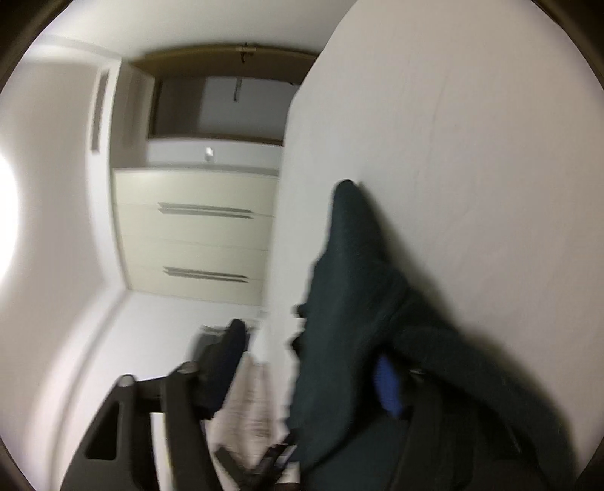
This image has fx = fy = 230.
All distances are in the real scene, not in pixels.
Measure the straight-line distance from the spot at <390, 272> to the spot at <154, 156>. 11.1 feet
Any idea how far the spot at <299, 70> is from the spot at <133, 131>? 7.4 feet
Tell me the distance from the viewpoint to the spot at <146, 233>. 7.8 feet
Identify the one closer to the camera: the spot at <390, 272> or the spot at <117, 293>. the spot at <390, 272>
what depth is the spot at <299, 70> at 6.5 feet
Would the spot at <133, 131> be more than 5 feet from the camera in this shot? yes
Can you measure the spot at <203, 316> to the spot at <146, 233>? 4.1 feet
what is distance of the spot at <203, 316> to the camera 8.8 feet
